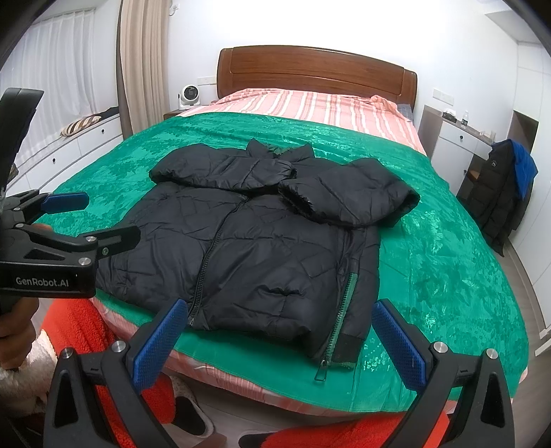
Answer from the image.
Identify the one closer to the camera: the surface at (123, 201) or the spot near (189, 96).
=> The surface at (123, 201).
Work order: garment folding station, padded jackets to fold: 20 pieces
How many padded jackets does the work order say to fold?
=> 20 pieces
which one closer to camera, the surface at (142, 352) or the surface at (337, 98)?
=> The surface at (142, 352).
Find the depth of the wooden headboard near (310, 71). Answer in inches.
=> Approximately 65 in.
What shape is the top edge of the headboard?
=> The top edge is a gentle arch.
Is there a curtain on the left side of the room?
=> Yes, there is a curtain on the left side of the room.
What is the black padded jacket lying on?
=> It is lying on a green cover spread over the bed.
